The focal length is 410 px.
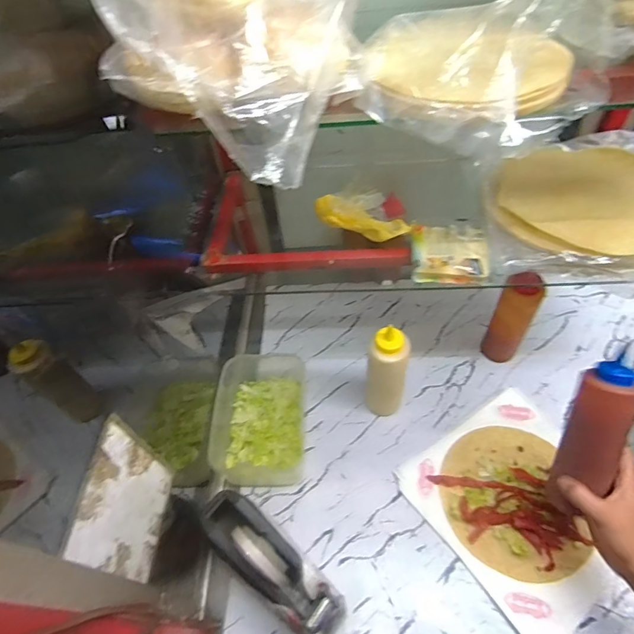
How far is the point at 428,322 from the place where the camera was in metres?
0.80

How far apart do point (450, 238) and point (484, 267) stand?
0.06 m

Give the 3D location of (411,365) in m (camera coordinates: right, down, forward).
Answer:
(0.172, 0.089, 0.745)

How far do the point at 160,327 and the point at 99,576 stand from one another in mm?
1219

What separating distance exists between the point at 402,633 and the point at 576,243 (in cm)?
51.5

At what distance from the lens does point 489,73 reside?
0.31 metres

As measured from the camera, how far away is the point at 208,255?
23.07 inches

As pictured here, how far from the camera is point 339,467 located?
63.9cm

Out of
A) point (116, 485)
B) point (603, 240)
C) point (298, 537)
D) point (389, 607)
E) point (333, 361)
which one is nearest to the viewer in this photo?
point (116, 485)

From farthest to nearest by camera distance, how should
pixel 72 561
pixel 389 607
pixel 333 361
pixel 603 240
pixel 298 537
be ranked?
pixel 333 361, pixel 298 537, pixel 389 607, pixel 603 240, pixel 72 561

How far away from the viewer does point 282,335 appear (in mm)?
810

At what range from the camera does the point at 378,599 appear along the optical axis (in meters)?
0.53

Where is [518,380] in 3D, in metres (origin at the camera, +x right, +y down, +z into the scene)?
(0.346, 0.108, 0.702)

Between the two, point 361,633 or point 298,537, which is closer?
point 361,633

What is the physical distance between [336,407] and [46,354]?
464 millimetres

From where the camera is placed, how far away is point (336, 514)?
59.8cm

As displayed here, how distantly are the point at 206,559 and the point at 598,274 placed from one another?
62.4 centimetres

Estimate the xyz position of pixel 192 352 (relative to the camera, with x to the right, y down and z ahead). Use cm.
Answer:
(-47.6, 13.7, 156.2)

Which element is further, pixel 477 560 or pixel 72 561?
pixel 477 560

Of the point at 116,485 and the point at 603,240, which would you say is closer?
the point at 116,485

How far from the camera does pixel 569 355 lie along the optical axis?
2.381 feet

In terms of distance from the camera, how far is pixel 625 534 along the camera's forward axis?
438mm

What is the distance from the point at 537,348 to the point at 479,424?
0.658 ft
